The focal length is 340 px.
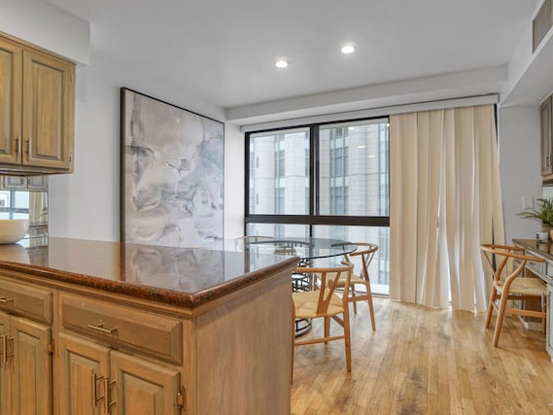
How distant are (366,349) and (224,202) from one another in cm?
274

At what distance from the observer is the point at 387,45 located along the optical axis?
2.82m

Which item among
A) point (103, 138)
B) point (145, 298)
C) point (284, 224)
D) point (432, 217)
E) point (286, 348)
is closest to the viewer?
point (145, 298)

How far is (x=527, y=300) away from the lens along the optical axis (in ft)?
10.0

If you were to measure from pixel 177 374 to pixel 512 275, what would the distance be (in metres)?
2.73

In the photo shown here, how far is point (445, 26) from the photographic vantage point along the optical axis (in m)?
2.52

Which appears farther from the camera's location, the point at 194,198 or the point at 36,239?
the point at 194,198

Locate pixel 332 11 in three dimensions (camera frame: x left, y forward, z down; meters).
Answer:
(-0.40, 2.35, -1.37)

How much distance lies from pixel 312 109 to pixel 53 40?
8.72 ft

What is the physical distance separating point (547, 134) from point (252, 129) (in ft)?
11.6

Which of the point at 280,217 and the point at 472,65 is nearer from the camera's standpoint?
the point at 472,65

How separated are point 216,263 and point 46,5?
224 cm

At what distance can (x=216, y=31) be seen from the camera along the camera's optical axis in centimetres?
267

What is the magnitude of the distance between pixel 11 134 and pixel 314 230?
3459mm

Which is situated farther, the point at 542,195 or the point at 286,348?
the point at 542,195

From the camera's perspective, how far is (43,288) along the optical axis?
4.37 ft

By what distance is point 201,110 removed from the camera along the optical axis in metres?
4.29

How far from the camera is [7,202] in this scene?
97.5 inches

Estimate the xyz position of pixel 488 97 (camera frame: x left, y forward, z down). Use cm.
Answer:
(-227, 355, -118)

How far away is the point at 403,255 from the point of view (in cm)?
403

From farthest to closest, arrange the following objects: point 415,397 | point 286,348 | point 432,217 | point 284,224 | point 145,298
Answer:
point 284,224, point 432,217, point 415,397, point 286,348, point 145,298

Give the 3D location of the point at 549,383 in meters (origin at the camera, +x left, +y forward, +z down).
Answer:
(-1.80, 2.16, 1.16)

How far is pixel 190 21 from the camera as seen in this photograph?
8.34 feet
